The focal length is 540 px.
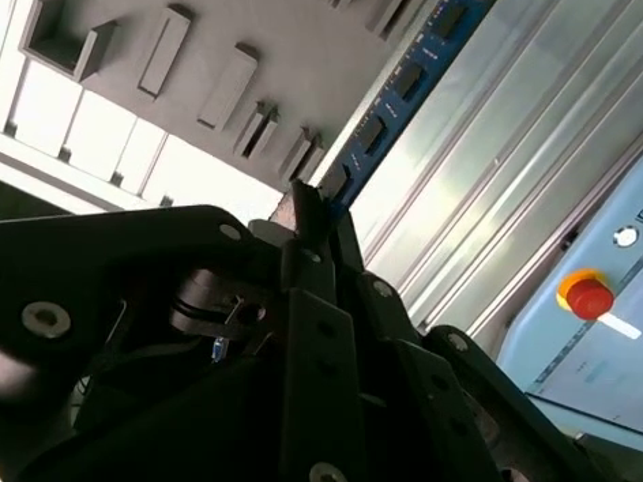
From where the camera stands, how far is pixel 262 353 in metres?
0.09

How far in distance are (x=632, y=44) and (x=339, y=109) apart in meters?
0.20

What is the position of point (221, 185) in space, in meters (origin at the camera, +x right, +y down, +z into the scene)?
(-0.074, -0.041, 0.396)

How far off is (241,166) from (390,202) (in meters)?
0.11

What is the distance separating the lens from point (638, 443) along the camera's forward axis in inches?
19.97

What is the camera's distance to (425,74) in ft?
0.49

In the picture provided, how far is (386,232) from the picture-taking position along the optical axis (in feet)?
1.39

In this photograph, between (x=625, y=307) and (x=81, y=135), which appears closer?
(x=81, y=135)

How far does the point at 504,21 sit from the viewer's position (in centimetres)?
35.9

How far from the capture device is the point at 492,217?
0.42 m

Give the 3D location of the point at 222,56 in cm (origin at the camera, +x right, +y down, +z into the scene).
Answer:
(-6.4, -11.8, 34.6)

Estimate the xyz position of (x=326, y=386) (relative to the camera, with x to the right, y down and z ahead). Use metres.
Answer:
(0.001, 0.022, 0.080)

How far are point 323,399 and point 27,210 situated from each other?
1.35m

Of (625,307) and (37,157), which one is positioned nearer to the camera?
(37,157)

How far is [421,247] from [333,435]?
36.9cm

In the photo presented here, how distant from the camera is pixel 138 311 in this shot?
0.10 metres

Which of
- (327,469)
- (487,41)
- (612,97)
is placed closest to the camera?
(327,469)

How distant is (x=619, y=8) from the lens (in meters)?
0.36

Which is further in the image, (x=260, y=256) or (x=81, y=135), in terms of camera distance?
(x=81, y=135)

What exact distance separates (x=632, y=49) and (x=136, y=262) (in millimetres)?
392

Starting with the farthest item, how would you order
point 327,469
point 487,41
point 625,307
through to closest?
point 625,307, point 487,41, point 327,469

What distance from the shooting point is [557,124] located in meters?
0.39
